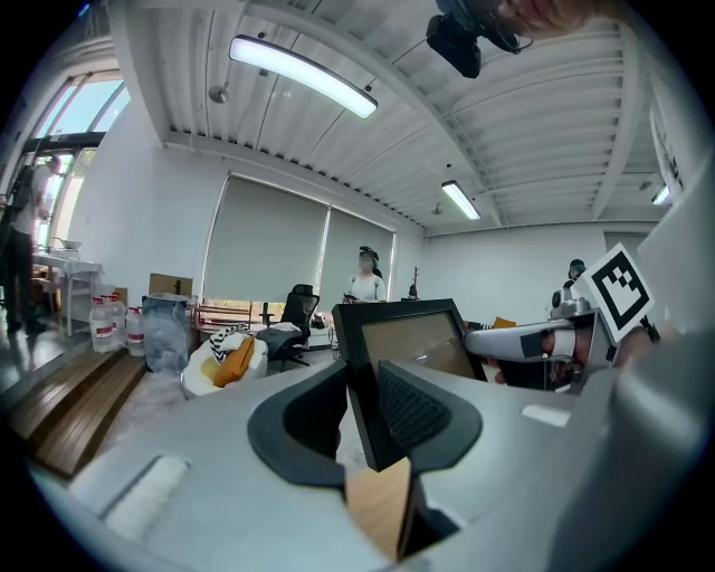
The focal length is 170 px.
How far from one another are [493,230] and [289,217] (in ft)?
12.952

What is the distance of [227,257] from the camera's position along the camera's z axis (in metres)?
1.915

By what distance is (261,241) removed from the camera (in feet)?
7.207

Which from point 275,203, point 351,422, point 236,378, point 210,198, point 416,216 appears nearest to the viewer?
point 236,378

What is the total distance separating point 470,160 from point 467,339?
7.740 ft

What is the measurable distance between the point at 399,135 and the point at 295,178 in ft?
5.102

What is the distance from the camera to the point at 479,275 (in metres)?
3.129

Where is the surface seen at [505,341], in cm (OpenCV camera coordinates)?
(11.5, 4.8, 10.4)

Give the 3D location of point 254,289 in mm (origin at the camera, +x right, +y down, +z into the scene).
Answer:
(-1506, 129, 2173)

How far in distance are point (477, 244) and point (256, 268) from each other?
4227 millimetres

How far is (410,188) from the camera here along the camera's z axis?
8.089 ft

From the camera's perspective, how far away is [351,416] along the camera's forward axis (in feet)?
4.036

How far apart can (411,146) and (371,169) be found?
69.1cm

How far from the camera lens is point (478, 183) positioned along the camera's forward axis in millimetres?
1751

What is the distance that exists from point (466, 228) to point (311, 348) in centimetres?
388.1

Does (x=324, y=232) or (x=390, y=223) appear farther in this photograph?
(x=390, y=223)

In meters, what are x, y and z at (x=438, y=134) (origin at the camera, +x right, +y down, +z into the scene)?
(0.730, -1.357, 1.175)

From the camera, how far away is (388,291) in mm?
3766

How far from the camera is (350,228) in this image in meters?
3.095

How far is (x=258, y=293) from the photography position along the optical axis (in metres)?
2.215

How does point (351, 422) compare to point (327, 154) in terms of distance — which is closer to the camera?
point (351, 422)

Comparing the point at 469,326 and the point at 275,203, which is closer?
the point at 275,203

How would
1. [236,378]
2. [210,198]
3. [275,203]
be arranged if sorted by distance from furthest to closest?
[275,203] → [210,198] → [236,378]
